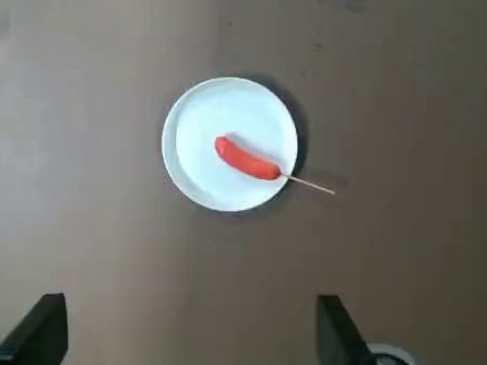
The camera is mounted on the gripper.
the plate at <239, 109> from fingertips, gripper axes - 3.7 cm to the right; 6.0 cm up; 43.1 cm forward
fingers to the sausage at <239, 159> forward along the tool axis - 41.6 cm
the sausage at <239, 159> side relative to gripper (left/right) - right
